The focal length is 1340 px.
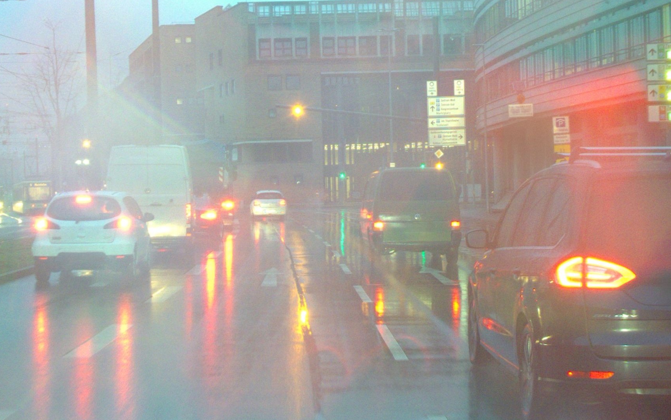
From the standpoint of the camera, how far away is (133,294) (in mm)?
22051

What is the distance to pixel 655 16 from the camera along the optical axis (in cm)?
3690

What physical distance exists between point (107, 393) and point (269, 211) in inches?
1733

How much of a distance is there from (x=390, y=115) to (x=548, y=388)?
72.2 m

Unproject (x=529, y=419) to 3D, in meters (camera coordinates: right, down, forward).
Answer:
(1.07, 1.14, 7.40)

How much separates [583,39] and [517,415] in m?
31.0

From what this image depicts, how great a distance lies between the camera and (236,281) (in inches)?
2074

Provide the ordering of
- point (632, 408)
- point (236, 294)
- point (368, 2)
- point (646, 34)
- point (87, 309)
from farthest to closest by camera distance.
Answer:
point (368, 2) → point (236, 294) → point (646, 34) → point (87, 309) → point (632, 408)

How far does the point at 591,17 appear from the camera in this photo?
37242mm

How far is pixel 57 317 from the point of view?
2199cm

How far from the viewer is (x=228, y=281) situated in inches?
2073

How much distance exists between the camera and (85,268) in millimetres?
22029

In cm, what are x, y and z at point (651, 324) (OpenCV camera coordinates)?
(173, 62, 740)

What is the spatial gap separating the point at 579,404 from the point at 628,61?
30927 mm

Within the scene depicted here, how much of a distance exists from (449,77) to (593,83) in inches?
1649

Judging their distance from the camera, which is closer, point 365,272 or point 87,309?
point 87,309

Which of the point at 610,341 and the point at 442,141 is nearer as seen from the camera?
the point at 610,341

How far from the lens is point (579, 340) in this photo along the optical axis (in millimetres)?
7503

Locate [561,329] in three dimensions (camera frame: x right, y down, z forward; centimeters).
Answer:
(127, 67, 756)

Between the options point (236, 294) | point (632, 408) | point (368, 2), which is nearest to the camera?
point (632, 408)

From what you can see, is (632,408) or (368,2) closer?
(632,408)

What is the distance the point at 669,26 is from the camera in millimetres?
45684

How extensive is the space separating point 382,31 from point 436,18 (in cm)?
322
